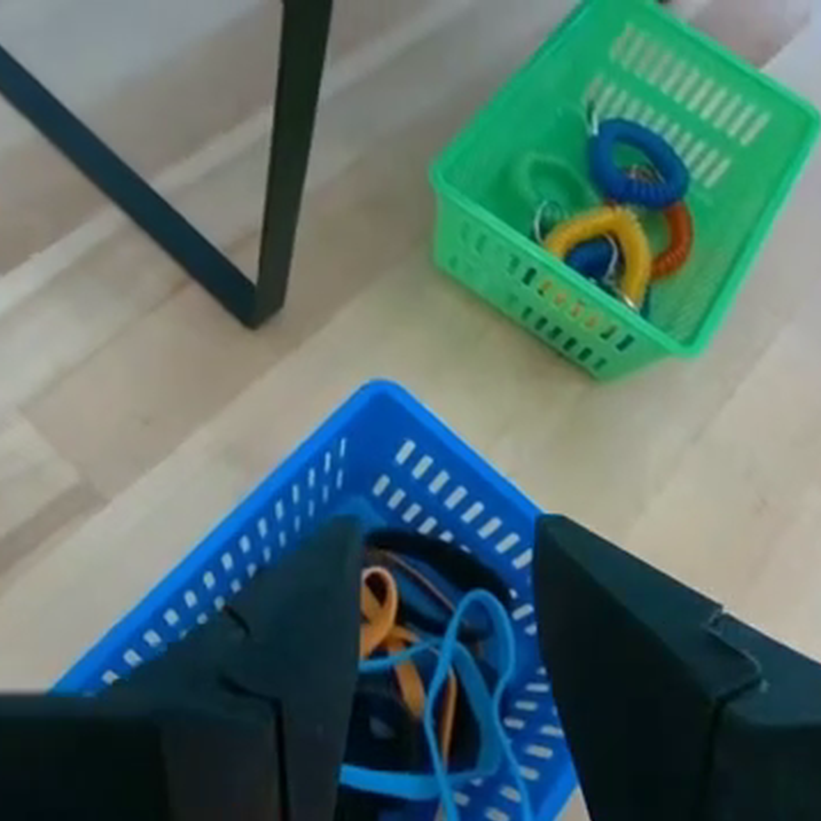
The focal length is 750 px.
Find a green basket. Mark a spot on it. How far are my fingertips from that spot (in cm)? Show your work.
Where the fingertips would meet: at (444, 550), depth ~ 11.0 cm
Green basket: at (627, 60), depth ~ 33.5 cm
Forward = object depth - fingertip depth = 33.5 - 11.0 = 22.5 cm
Right of the fingertips ~ 10.4 cm
Down from the fingertips ~ -18.2 cm
Distance = sqrt(forward**2 + right**2 + down**2) = sqrt(22.5**2 + 10.4**2 + (-18.2)**2) = 30.8 cm
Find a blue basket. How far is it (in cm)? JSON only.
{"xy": [386, 468], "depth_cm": 24.6}
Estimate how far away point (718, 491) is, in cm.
29.7
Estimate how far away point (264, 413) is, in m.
0.273
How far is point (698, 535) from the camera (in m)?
0.288
